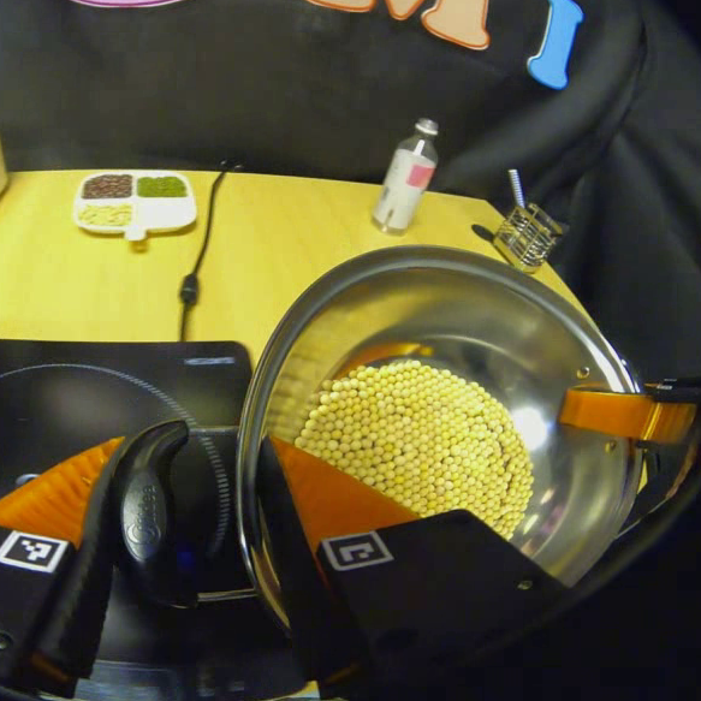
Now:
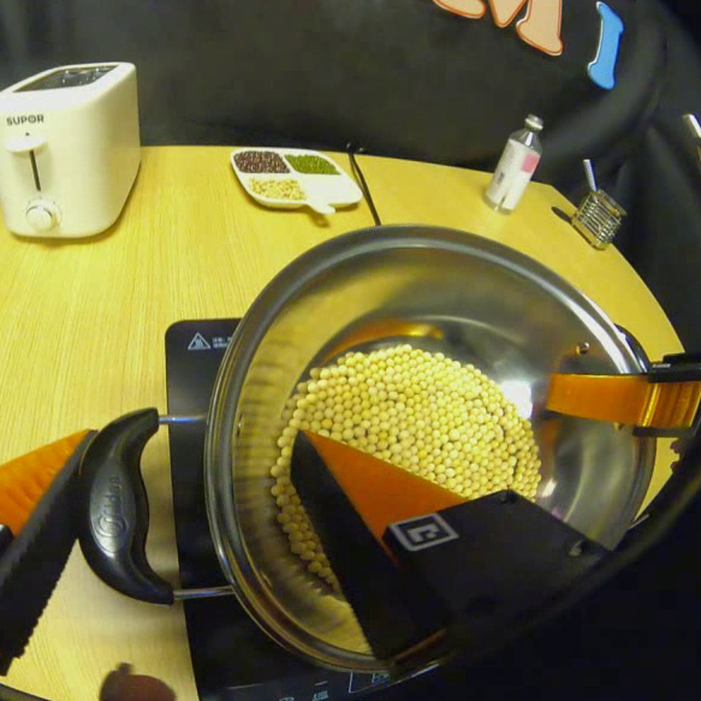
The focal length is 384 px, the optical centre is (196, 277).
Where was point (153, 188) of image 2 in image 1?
[2, 213]
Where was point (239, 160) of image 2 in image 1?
[88, 185]
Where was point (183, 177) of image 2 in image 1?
[31, 203]
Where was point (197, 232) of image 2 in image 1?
[15, 257]
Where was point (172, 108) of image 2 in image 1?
[55, 131]
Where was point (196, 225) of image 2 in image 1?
[18, 250]
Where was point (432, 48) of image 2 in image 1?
[315, 51]
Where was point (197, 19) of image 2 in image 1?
[67, 46]
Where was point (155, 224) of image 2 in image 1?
out of view
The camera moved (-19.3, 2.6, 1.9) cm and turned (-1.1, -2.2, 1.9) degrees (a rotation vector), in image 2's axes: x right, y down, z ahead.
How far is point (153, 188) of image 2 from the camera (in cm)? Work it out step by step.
Same point in image 1: (2, 213)
Lens distortion: too large to triangulate
Depth ≈ 46.0 cm
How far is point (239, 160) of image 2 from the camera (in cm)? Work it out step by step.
Same point in image 1: (88, 185)
Lens distortion: too large to triangulate
Depth ≈ 49.6 cm
